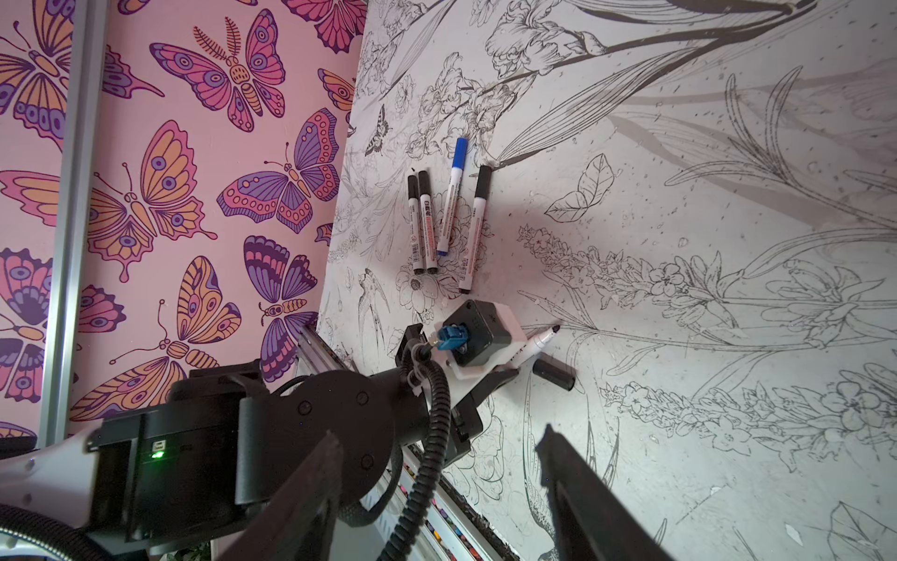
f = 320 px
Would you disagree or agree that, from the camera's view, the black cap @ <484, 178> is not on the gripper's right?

disagree

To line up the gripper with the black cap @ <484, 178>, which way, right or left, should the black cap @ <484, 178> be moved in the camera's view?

left

